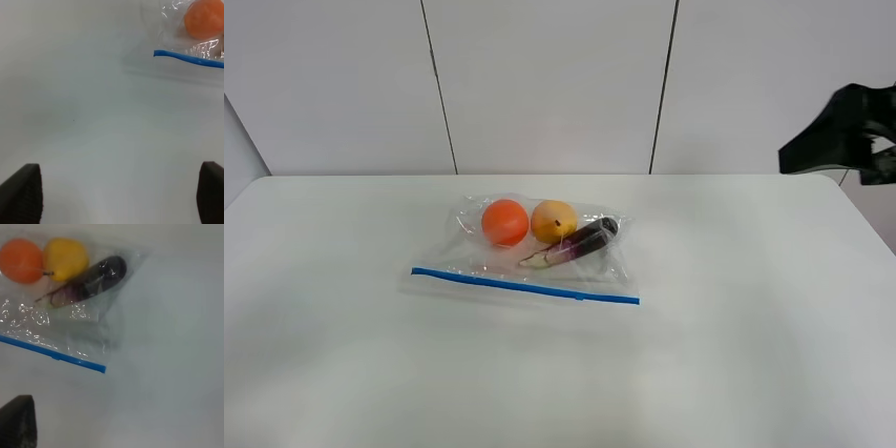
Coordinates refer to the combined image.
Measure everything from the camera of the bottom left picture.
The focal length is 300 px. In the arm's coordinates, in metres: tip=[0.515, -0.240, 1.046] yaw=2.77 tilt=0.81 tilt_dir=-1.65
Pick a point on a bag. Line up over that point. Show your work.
Bag: pixel (35, 318)
Spot straight below the gripper: (190, 442)
Error right in the image ~ -0.248 m
Error up in the image ~ 0.206 m
Image right, in the arm's axes = (cos(yaw), sin(yaw)) = (cos(2.77), sin(2.77)) = (-0.932, 0.363)
Image up, in the arm's axes = (-sin(yaw), cos(yaw)) = (-0.363, -0.932)
Move = error right * image right + error up * image up = -0.248 * (-0.932, 0.363) + 0.206 * (-0.363, -0.932) = (0.156, -0.282) m
Goal = tip + move = (0.515, -0.240) + (0.156, -0.282) = (0.671, -0.522) m
Length of the move = sqrt(0.156**2 + (-0.282)**2) = 0.322 m
Lined up to begin with (within 0.02 m)? 0.322 >= 0.02, so no
